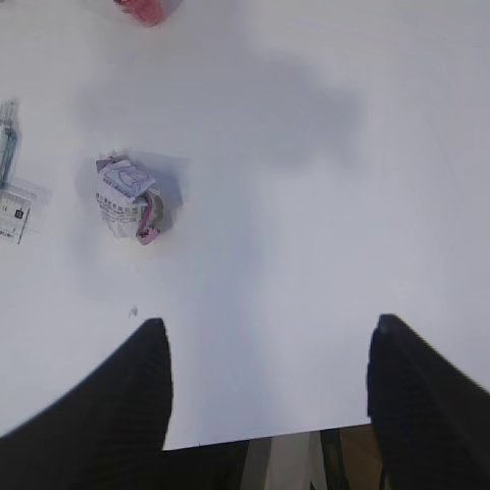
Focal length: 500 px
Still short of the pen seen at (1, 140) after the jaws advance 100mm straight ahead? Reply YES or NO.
YES.
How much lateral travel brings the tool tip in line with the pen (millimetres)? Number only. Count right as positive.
-161
